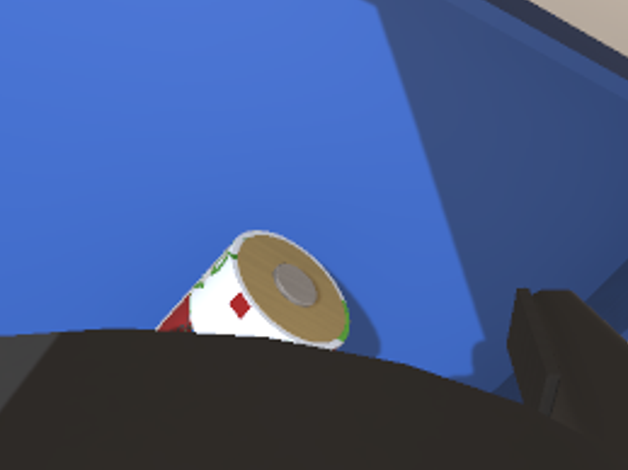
<question>Distance of the tray at column 122, row 69 relative to the point at column 258, row 119?</question>
<answer>The distance is about 30 mm.</answer>
<question>What distance separates the tray at column 122, row 69 from the camera?</question>
<answer>Roughly 152 mm.</answer>
<question>Can you tell how far the point at column 161, row 32 is from the camera?</question>
<answer>Depth: 147 mm.</answer>
<question>Compute the norm of the vector from the point at column 498, row 202 to the point at column 284, row 284.</question>
<answer>Estimated: 53 mm.</answer>
<question>Camera distance of the point at column 284, row 284?</question>
<answer>It's about 162 mm away.</answer>
